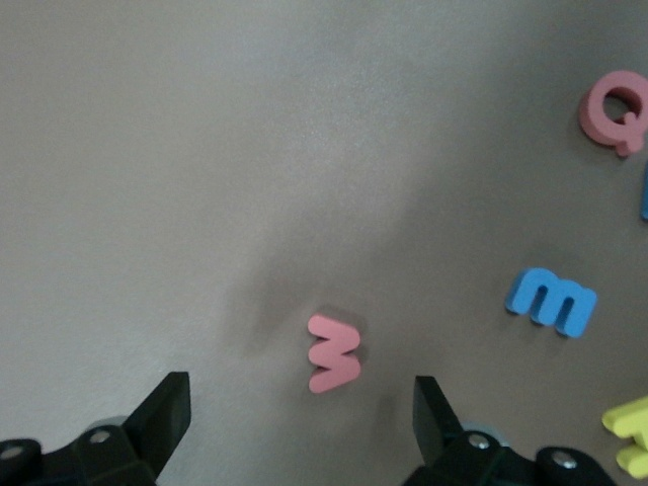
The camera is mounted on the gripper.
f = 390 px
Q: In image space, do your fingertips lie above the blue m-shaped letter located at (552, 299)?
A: No.
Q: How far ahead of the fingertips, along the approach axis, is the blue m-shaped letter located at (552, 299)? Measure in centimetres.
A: 2.2 cm ahead.
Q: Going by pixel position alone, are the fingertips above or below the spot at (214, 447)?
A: In the camera image, the fingertips are above the spot at (214, 447).
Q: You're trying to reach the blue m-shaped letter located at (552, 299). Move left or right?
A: That's right.
